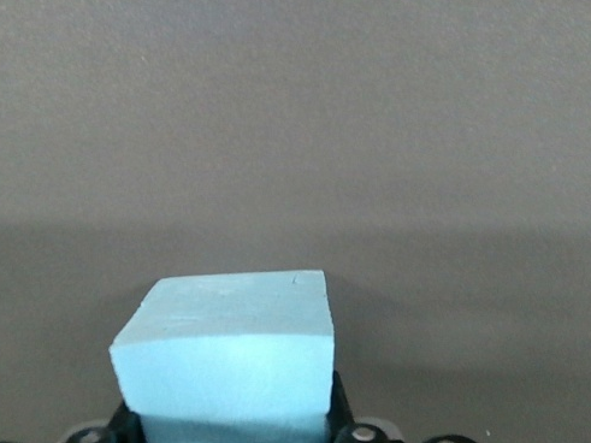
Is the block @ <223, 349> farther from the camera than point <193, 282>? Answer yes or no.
No

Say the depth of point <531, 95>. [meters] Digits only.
0.167

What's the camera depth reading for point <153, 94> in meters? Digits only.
0.166

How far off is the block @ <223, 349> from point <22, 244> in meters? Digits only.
0.107

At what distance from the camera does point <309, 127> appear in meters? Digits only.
0.169

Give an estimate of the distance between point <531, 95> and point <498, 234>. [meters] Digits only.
0.050

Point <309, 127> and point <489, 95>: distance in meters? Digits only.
0.064

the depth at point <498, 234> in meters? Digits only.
0.178

